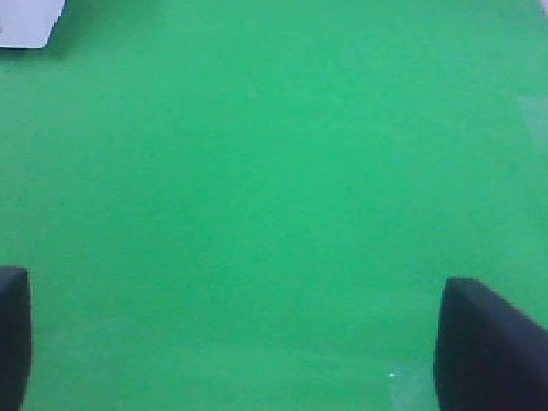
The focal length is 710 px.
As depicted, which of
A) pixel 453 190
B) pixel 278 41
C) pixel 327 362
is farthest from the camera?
pixel 278 41

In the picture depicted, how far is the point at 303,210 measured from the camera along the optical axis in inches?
17.19

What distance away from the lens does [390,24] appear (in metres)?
0.554

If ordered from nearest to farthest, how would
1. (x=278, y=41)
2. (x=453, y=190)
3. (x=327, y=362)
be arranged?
(x=327, y=362), (x=453, y=190), (x=278, y=41)

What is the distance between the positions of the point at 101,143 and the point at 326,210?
0.503ft

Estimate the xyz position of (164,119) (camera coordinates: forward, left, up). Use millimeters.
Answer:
(476, 74, 58)

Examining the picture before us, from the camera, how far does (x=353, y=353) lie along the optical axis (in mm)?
382

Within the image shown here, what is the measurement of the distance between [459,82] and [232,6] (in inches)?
7.34

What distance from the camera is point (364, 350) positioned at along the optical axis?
38.3cm

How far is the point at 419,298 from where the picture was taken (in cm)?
40.4

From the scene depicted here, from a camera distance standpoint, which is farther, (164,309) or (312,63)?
(312,63)

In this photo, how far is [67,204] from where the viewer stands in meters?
0.428

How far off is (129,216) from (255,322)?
102mm

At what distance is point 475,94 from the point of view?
1.671ft

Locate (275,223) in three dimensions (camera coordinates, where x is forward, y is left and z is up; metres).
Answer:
(0.429, -0.001, -0.011)

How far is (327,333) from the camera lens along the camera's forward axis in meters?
0.387

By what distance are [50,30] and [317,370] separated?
30.4 cm

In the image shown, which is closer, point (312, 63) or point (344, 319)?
point (344, 319)

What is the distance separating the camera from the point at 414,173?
0.460 meters

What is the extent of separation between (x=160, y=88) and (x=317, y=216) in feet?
0.499

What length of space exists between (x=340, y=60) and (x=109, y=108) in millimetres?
174

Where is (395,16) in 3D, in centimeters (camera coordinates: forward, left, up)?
(56.1, -9.8, 15.1)

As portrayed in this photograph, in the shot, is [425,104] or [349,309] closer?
[349,309]
